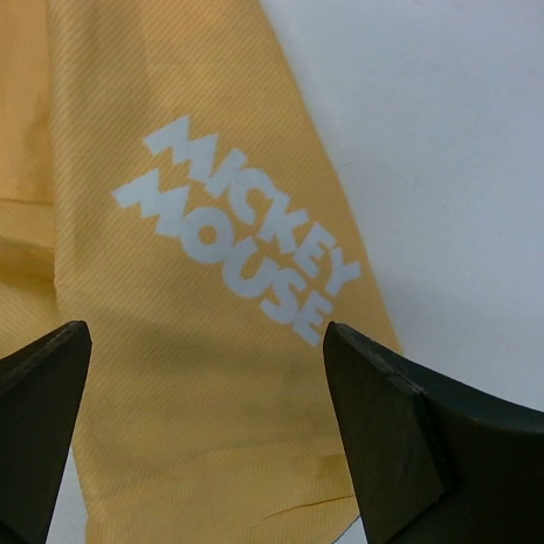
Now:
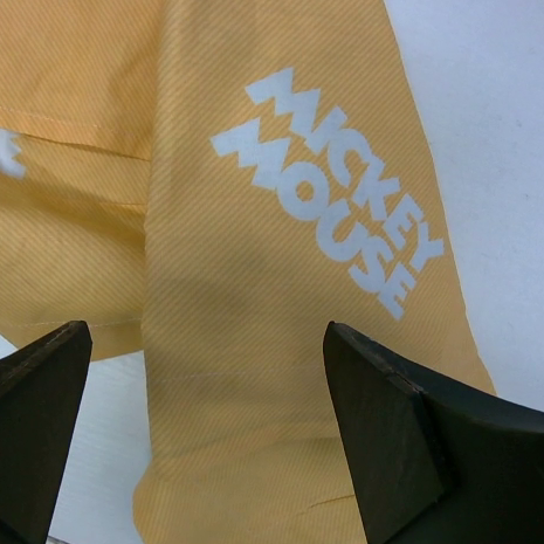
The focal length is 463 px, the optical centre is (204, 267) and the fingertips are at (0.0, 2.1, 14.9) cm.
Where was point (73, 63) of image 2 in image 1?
out of view
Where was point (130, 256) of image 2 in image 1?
[50, 308]
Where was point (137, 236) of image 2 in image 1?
[53, 290]
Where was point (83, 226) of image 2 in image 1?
[4, 282]
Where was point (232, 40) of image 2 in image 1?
[124, 96]
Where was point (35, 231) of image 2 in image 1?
out of view
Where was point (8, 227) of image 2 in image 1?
out of view
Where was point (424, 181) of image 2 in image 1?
[333, 208]
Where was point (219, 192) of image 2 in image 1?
[124, 244]
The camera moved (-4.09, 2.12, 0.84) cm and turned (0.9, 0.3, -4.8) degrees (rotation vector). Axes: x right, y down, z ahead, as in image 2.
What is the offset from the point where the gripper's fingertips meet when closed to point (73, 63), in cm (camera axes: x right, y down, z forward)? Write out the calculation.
Same point in image 1: out of view, so can't triangulate
Depth by eye ≈ 23.4 cm
Right of the camera = (x - centre x) · depth / focal length = (73 - 204) · 23.4 / 463 = -6.6 cm
Down from the camera = (y - centre y) · depth / focal length = (63 - 267) · 23.4 / 463 = -10.3 cm
From the fingertips = (right, down, depth) - fingertips = (-6.6, -10.3, 23.4) - (0.0, 2.1, 14.9) = (-6.6, -12.4, 8.5) cm
If I closed now, would that point be between the fingertips? no
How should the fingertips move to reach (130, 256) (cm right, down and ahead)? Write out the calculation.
Same point in image 1: (50, 308)
Lens distortion: small
Without the rotation = (50, 308) rotated by (-0.9, -0.3, 4.8) degrees = (44, 302)
Parallax in x = 44 - 130 = -86 px
Pixels from centre = 44 - 204 = -160 px
Depth = (focal length · move right - pixels from centre · move ahead) / parallax = (463 · (-4.09) - (-160) · 0.84) / (-86) = (-1893.67 - (-134.4)) / (-86) = -1759.27 / (-86) = 20.5 cm
Right of the camera = (x - centre x) · depth / focal length = (130 - 204) · 20.5 / 463 = -3.3 cm
Down from the camera = (y - centre y) · depth / focal length = (256 - 267) · 20.5 / 463 = -0.5 cm
From the fingertips = (right, down, depth) - fingertips = (-3.3, -0.5, 20.5) - (0.0, 2.1, 14.9) = (-3.3, -2.6, 5.6) cm
If I closed now, would that point be between the fingertips? no
